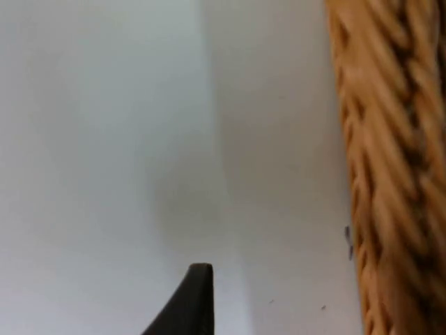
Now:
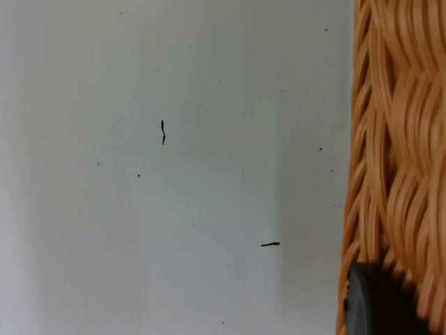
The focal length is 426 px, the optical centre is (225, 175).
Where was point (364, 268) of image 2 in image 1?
on the gripper
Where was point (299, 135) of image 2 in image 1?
out of view
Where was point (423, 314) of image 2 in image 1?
on the gripper
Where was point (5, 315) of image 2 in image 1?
out of view
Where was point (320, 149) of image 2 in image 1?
out of view
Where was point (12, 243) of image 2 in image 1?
out of view
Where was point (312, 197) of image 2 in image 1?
out of view
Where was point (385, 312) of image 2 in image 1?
on the gripper
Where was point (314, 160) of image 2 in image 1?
out of view
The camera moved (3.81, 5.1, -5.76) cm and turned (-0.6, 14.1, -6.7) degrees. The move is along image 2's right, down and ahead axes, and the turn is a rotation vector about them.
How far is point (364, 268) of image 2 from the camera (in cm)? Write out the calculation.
Match in image 1: it moves with the camera, so can't triangulate
Depth ≈ 13.3 cm
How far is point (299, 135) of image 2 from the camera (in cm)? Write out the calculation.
Match in image 1: out of view, so can't triangulate
Depth ≈ 26.1 cm
